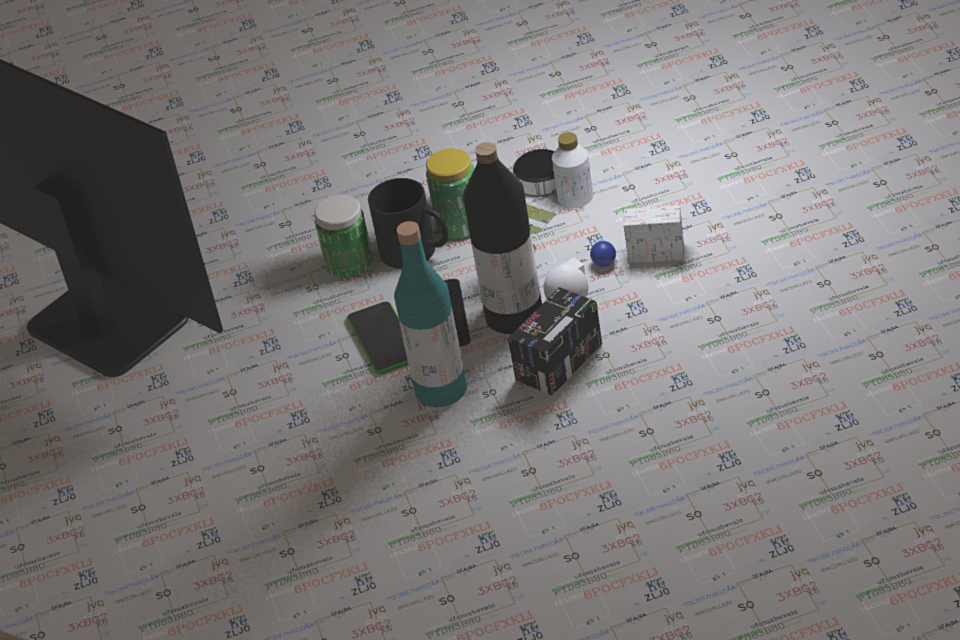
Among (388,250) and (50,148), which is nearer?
(50,148)

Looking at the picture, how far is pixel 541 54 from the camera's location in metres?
3.797

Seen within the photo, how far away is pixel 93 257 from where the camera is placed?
10.824ft

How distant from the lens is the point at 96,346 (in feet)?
11.036

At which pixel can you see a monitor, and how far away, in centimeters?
[100, 222], 321.5 centimeters

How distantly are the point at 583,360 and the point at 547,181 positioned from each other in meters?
0.401

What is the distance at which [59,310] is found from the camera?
11.290ft

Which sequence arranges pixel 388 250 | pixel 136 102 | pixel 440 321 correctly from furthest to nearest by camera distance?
1. pixel 136 102
2. pixel 388 250
3. pixel 440 321

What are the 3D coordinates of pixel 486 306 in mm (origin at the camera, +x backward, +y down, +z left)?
(-3256, -20, -10)

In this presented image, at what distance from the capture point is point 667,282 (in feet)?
10.846

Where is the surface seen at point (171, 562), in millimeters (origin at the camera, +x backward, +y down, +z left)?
(-3015, 330, 420)

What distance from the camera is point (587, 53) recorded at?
3780 mm

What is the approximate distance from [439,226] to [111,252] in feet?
1.700

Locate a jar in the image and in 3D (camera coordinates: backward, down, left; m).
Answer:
[343, 236], at (-3.359, -0.127, 0.207)

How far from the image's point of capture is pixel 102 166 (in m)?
3.107

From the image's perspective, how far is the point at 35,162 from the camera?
3.239 metres

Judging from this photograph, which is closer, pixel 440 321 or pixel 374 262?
pixel 440 321

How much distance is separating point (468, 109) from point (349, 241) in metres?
0.448

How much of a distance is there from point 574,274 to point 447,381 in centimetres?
26.4
